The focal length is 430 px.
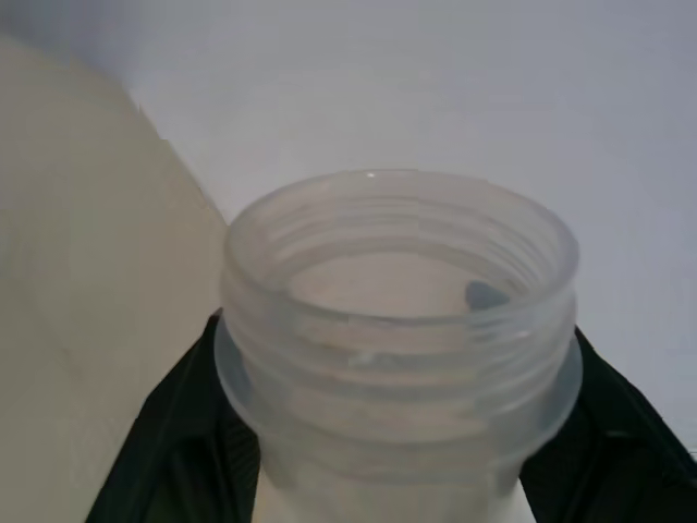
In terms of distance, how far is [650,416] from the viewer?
64 millimetres

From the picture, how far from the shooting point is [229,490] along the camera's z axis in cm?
6.7

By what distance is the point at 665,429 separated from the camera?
0.209ft

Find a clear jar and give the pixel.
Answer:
(398, 326)

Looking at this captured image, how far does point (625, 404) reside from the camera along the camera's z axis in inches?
2.56

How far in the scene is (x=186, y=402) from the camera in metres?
0.065

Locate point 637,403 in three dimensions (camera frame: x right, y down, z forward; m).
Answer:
(0.046, 0.022, 0.066)

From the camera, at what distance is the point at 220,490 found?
6.5 centimetres

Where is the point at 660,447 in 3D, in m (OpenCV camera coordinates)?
(0.045, 0.026, 0.060)

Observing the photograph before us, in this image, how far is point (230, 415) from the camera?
65mm

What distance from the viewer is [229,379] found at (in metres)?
0.070
